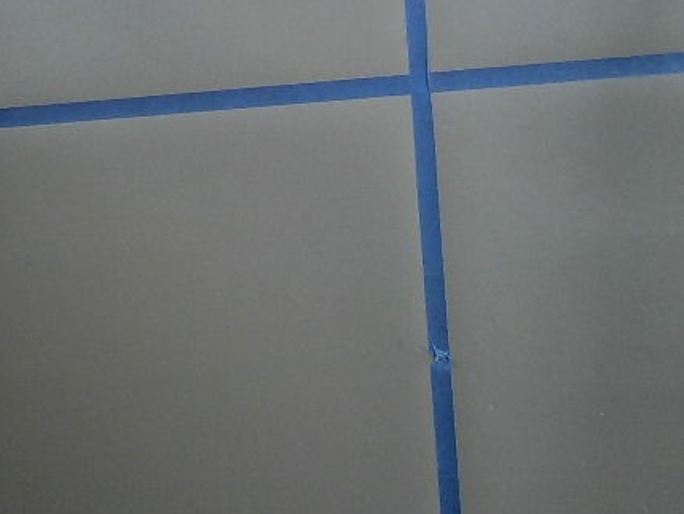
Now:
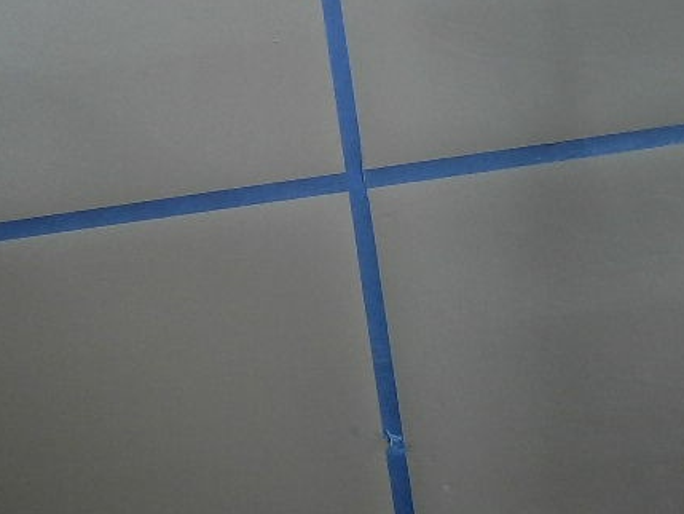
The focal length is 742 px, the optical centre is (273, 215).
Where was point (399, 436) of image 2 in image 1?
[445, 352]
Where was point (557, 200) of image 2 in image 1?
[630, 117]
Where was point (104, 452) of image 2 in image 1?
[137, 350]
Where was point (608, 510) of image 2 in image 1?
[656, 440]
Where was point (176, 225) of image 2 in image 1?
[226, 119]
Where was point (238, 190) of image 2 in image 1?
[294, 86]
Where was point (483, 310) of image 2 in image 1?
[544, 228]
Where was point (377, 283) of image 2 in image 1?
[434, 193]
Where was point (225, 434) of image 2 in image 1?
[264, 340]
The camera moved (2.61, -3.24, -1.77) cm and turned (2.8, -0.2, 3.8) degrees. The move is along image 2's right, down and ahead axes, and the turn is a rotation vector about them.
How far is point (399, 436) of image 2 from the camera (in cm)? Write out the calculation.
Match in image 1: (445, 352)
Lens distortion: small
With the camera's turn undone = (445, 352) rotated by (-2.8, 0.2, -3.8) degrees = (459, 378)
Shift in x = 459 − 399 = 60 px
Pixels from centre = 459 − 273 = 186 px
Depth = (focal length × move right − pixels from centre × move ahead) ÷ shift = (742 × 2.61 − 186 × (-1.77)) ÷ 60 = (1936.62 − (-329.22)) ÷ 60 = 2265.84 ÷ 60 = 37.8 cm
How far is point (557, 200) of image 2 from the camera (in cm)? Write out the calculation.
Match in image 1: (630, 117)
Lens distortion: small
With the camera's turn undone = (630, 117) rotated by (-2.8, 0.2, -3.8) degrees = (625, 130)
Shift in y = 130 − 200 = -70 px
Pixels from centre = 130 − 215 = -85 px
Depth = (focal length × move down − pixels from centre × move ahead) ÷ shift = (742 × (-3.24) − (-85) × (-1.77)) ÷ (-70) = (-2404.08 − 150.45) ÷ (-70) = -2554.53 ÷ (-70) = 36.5 cm
